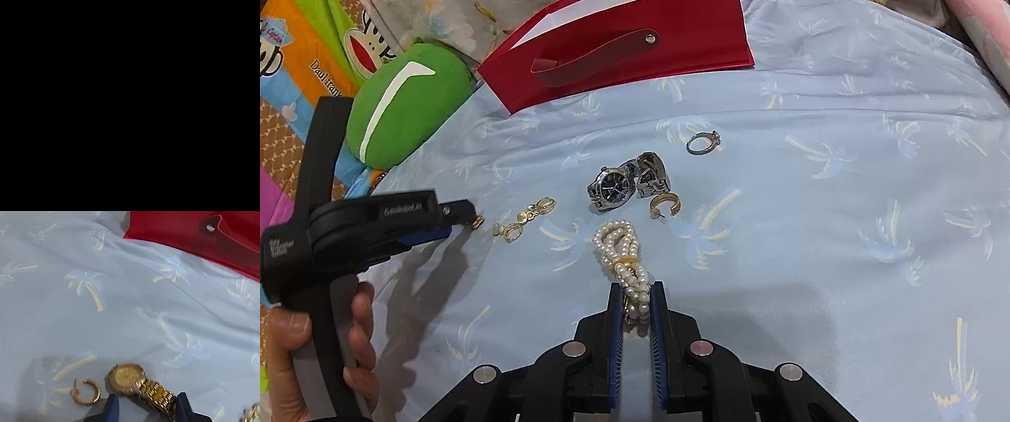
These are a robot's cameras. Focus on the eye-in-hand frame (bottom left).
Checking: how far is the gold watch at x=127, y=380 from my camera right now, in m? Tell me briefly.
In camera coordinates, the gold watch at x=127, y=380 has a depth of 0.127 meters.
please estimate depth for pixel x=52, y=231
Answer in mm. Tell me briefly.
The camera is separated from pixel x=52, y=231 by 248 millimeters.
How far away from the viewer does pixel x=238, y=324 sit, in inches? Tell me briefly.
Pixel x=238, y=324 sits 7.1 inches from the camera.
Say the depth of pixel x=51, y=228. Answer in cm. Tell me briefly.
From where the picture was taken, pixel x=51, y=228 is about 25.4 centimeters away.
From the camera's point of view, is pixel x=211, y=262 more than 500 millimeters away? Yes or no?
No
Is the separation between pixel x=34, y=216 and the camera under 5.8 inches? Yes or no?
No
